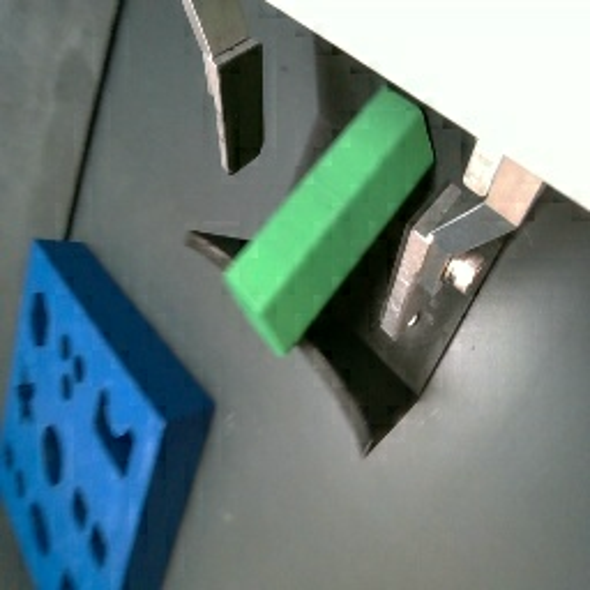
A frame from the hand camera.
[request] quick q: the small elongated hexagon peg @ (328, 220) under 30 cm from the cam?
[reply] yep
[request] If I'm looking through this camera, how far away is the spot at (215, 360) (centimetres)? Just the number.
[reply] 28.2
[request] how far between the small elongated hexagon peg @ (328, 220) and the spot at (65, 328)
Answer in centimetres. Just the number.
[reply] 27.3
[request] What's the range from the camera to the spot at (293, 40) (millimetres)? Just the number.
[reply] 240
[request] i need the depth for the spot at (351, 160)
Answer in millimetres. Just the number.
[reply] 157
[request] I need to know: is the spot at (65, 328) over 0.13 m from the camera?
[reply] yep
